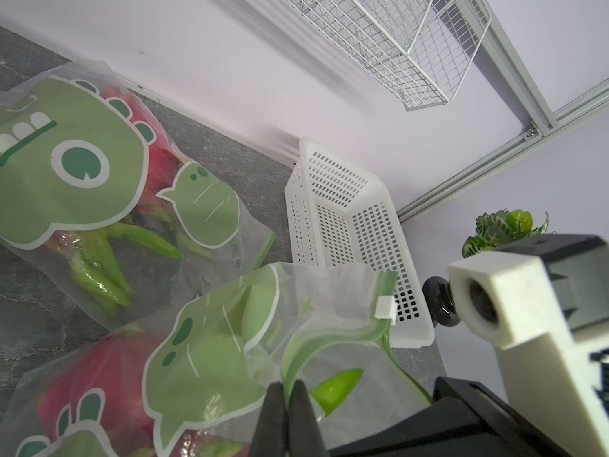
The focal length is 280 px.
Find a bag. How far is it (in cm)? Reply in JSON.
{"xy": [56, 162], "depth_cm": 24.3}
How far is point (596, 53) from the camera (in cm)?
51.9
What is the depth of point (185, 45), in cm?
44.8
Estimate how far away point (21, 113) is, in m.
0.236
